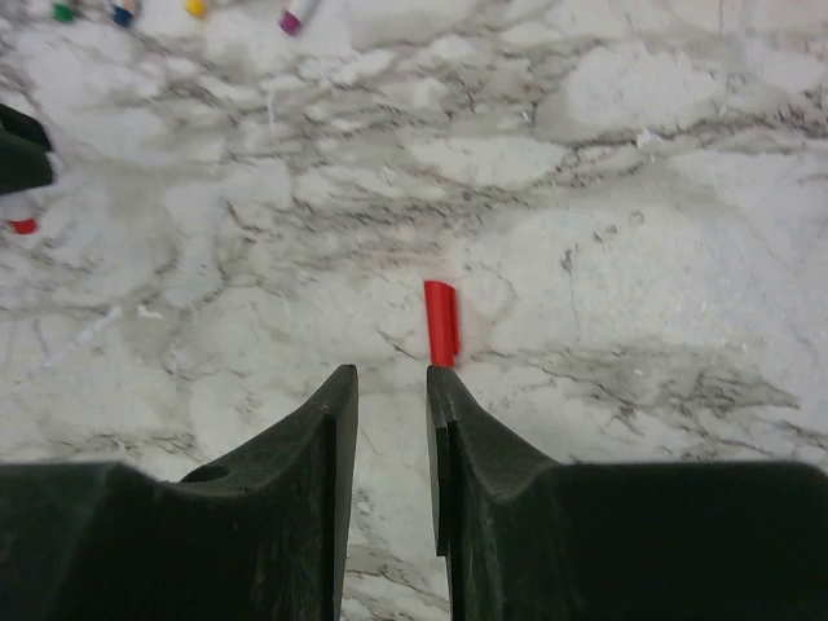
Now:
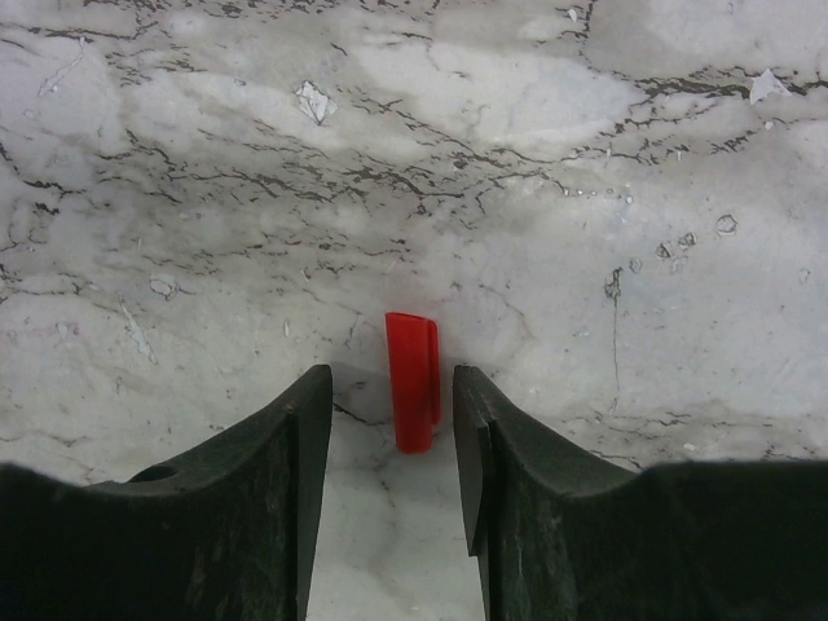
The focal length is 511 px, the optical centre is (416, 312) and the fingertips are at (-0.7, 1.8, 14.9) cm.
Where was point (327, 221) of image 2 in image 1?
[393, 236]
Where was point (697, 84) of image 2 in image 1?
[603, 141]
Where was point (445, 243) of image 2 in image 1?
[460, 243]
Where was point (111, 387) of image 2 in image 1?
[268, 339]
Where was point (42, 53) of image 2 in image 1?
[259, 166]
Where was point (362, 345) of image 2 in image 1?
[412, 307]
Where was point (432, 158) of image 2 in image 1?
[451, 196]
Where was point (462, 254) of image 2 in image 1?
[470, 248]
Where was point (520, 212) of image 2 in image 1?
[504, 222]
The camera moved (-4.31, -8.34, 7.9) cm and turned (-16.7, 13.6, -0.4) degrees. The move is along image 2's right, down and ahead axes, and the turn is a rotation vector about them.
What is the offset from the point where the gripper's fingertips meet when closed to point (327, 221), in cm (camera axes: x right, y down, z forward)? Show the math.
Match in image 1: (393, 236)
Lens distortion: small
Corrected for the turn = (393, 236) rotated by (16.7, -13.6, 0.4) degrees = (260, 64)
Disparity in y = 64 - 221 = -157 px
Pixels from centre = 64 - 312 = -248 px
Depth = (focal length * move down - pixels from centre * move ahead) / disparity = (511 * (-8.34) - (-248) * 7.9) / (-157) = (-4261.74 - (-1959.2)) / (-157) = -2302.54 / (-157) = 14.7 cm
Right of the camera = (x - centre x) * depth / focal length = (327 - 416) * 14.7 / 511 = -2.6 cm
Down from the camera = (y - centre y) * depth / focal length = (221 - 312) * 14.7 / 511 = -2.6 cm
Offset = (right, down, depth) - fingertips = (-2.6, -2.6, 14.7) - (-0.7, 1.8, 14.9) = (-1.9, -4.4, -0.2) cm
Between the fingers? no
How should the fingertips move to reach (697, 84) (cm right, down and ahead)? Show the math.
Match in image 1: (603, 141)
Lens distortion: small
Corrected for the turn = (603, 141) rotated by (16.7, -13.6, 0.4) degrees = (493, -30)
Disparity in x = 493 - 697 = -204 px
Pixels from centre = 493 - 416 = 77 px
Depth = (focal length * move right - pixels from centre * move ahead) / disparity = (511 * (-4.31) - 77 * 7.9) / (-204) = (-2202.41 - 608.3) / (-204) = -2810.71 / (-204) = 13.8 cm
Right of the camera ~ 7.7 cm
Down from the camera ~ -6.3 cm
Offset = (right, down, depth) - fingertips = (7.7, -6.3, 13.8) - (-0.7, 1.8, 14.9) = (8.4, -8.1, -1.1) cm
Between the fingers? no
